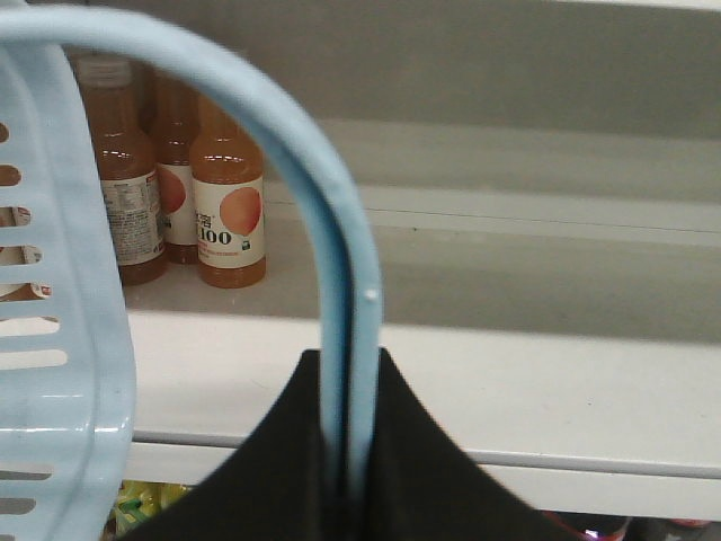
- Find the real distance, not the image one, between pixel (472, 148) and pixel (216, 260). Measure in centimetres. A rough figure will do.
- 31 cm.
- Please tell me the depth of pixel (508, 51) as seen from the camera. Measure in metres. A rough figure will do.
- 0.57 m.
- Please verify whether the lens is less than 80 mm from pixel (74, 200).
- No.
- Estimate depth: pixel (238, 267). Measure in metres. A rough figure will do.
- 0.49 m.
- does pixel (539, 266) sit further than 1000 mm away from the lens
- No.
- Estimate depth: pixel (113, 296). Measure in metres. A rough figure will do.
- 0.21 m.
